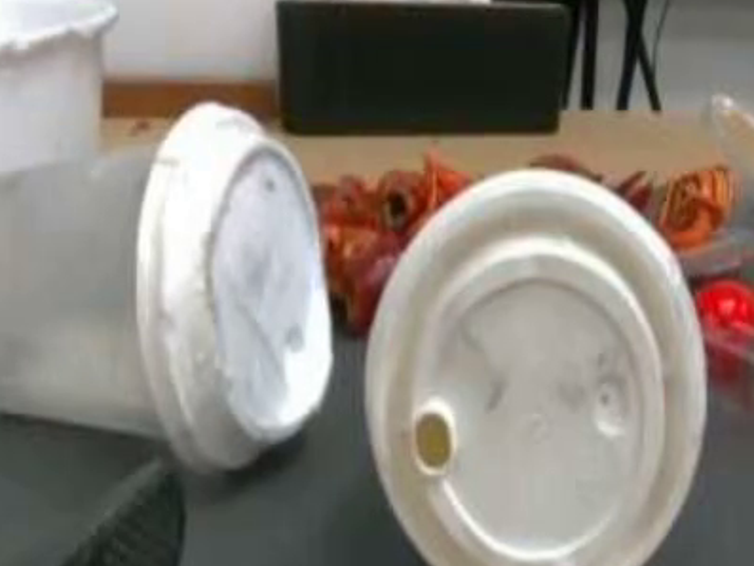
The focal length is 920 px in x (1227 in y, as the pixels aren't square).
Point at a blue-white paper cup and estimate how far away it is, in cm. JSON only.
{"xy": [536, 394], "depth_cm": 23.3}
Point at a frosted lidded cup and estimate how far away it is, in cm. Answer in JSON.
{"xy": [50, 293], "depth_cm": 28.2}
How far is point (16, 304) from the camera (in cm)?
29.0
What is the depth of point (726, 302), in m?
0.375
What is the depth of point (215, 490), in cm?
30.7
